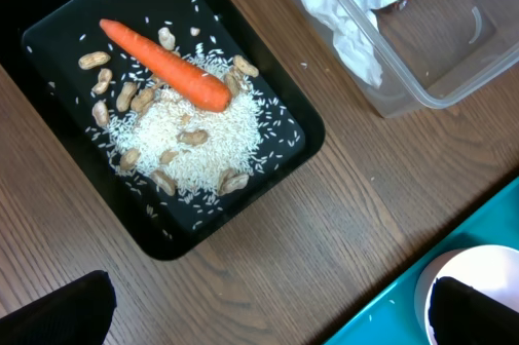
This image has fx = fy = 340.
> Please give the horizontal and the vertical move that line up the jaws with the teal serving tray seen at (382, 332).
right by 4.2 in; down by 8.1 in
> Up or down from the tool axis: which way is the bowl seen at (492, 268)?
down
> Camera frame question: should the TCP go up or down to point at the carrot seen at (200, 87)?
up
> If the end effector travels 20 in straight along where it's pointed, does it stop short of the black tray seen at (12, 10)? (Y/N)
N
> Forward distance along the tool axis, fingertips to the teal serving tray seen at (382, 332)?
5.8 in
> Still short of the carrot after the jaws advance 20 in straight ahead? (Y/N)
N
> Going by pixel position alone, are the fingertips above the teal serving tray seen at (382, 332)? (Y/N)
Y
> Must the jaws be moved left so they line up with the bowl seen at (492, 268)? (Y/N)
N
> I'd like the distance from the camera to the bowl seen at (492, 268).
12.0 in
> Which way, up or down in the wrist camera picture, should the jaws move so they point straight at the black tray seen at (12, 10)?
up
